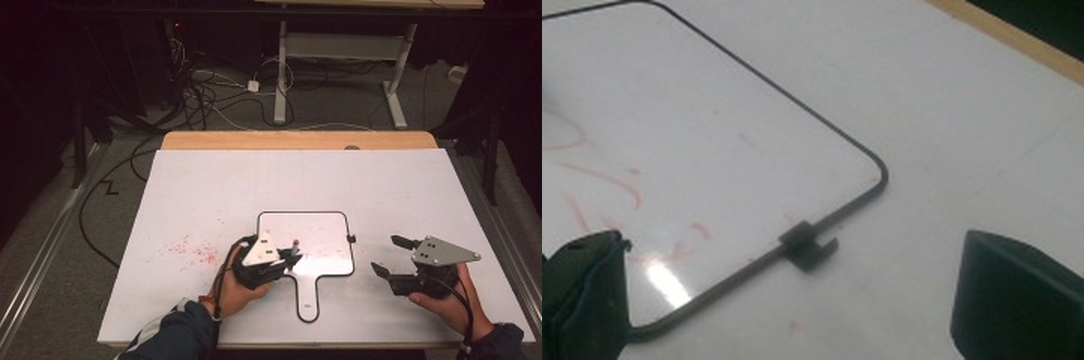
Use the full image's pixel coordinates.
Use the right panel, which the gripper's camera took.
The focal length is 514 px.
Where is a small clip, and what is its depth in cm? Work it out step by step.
Location: (807, 248)
Edges: (791, 229), (823, 260)
Size in the image = sqrt((823 - 791)**2 + (260 - 229)**2) = 45 px
Real size ~ 1.8 cm
Depth = focal length * real size / size in the image = 514 * 1.8 / 45 = 20.6 cm
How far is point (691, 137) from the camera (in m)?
0.240
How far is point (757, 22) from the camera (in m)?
0.334
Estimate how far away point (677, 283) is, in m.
0.185
